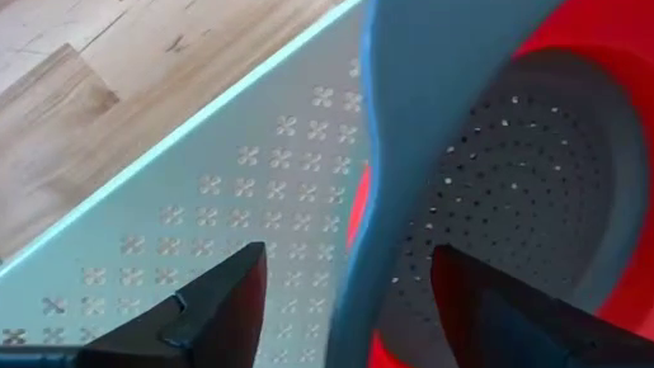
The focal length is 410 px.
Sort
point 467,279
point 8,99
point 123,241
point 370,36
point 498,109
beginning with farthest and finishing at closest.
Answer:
point 8,99
point 498,109
point 123,241
point 467,279
point 370,36

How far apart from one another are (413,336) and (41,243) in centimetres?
14.1

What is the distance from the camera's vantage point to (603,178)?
179mm

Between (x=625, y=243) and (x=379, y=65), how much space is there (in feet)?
0.599

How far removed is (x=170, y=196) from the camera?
5.21 inches

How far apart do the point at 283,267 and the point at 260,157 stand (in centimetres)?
4.2

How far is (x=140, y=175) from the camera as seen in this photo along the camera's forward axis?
128mm

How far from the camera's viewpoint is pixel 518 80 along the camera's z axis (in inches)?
5.92

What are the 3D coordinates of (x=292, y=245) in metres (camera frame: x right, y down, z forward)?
(-0.013, 0.023, 0.151)

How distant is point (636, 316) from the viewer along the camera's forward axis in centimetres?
18.2

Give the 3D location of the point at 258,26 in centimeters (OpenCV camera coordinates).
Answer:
(-4.6, -10.5, 27.3)

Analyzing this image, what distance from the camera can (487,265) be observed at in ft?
0.294

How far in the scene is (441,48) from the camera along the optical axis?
0.212 feet

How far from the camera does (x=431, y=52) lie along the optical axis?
6.4 centimetres

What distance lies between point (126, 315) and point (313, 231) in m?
0.071

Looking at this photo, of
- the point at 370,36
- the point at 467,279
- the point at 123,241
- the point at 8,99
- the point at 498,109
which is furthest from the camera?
the point at 8,99

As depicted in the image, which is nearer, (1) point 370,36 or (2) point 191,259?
(1) point 370,36

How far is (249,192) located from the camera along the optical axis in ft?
0.462

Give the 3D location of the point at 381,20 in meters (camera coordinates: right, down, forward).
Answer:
(0.008, -0.024, 0.062)

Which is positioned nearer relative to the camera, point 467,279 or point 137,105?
point 467,279

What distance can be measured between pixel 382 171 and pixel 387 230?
10mm

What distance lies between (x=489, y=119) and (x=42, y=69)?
0.819 ft
